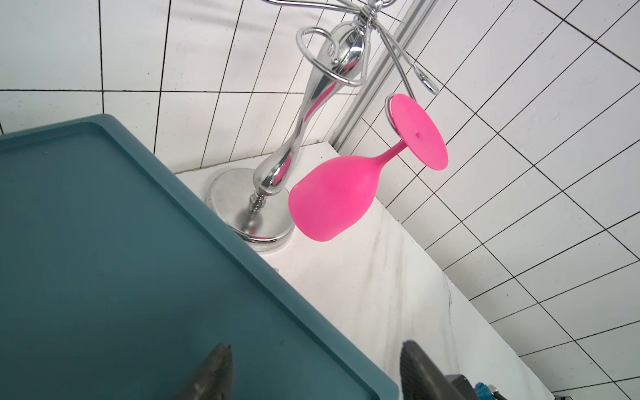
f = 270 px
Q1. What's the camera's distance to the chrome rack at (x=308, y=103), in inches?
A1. Looks like 11.3 in.

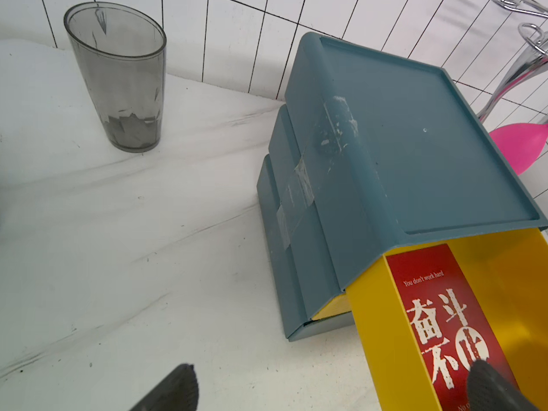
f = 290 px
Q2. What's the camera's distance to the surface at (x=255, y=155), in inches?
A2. Looks like 18.3 in.

